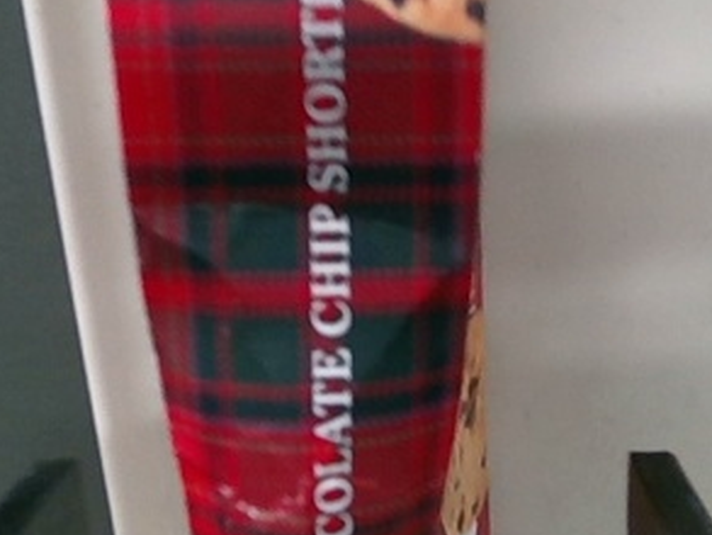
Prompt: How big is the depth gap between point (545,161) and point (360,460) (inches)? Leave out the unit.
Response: 2.7

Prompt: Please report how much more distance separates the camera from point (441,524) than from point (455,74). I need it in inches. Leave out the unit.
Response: 1.1

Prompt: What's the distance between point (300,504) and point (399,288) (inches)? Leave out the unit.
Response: 1.2

